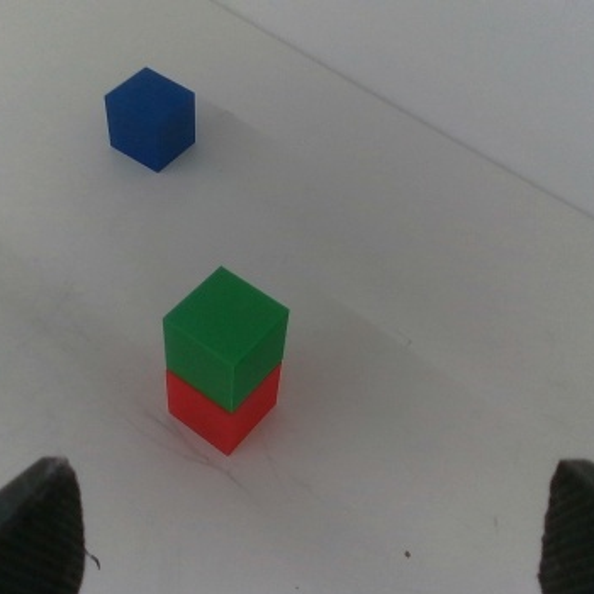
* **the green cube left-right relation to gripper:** left
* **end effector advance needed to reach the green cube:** 27.5 cm
